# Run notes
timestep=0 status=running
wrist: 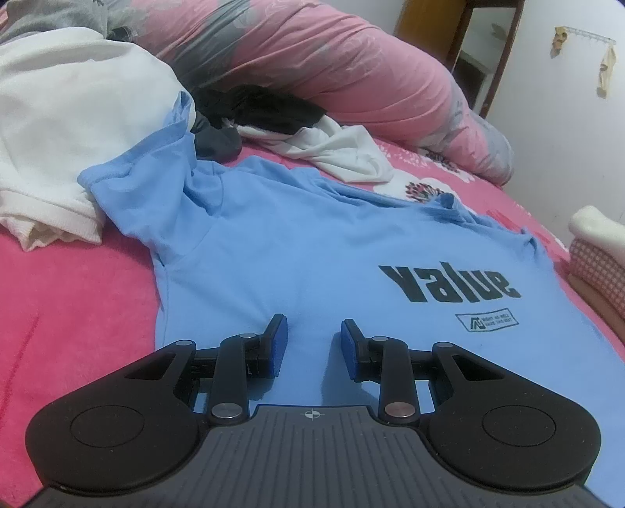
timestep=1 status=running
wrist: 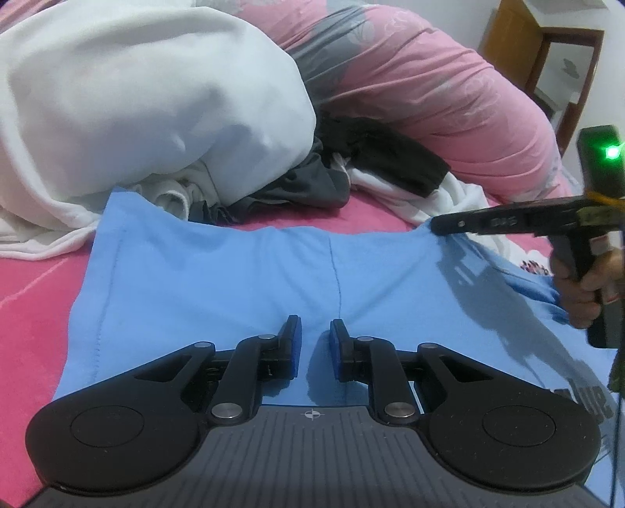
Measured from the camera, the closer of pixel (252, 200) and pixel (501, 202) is pixel (252, 200).
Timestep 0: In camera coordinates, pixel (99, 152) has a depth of 17.8 cm.
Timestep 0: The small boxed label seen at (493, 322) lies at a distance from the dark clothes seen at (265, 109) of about 38.3 cm.
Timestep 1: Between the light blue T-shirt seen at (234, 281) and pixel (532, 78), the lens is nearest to the light blue T-shirt seen at (234, 281).
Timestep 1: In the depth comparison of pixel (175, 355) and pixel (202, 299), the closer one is pixel (175, 355).
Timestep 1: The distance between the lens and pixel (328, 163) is 29.5 cm.
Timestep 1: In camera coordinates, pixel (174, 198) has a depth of 19.2 cm.
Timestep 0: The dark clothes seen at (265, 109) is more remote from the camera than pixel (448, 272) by 12.1 cm.
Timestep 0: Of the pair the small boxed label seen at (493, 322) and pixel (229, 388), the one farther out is the small boxed label seen at (493, 322).
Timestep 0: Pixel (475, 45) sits 183.5 cm from the camera.
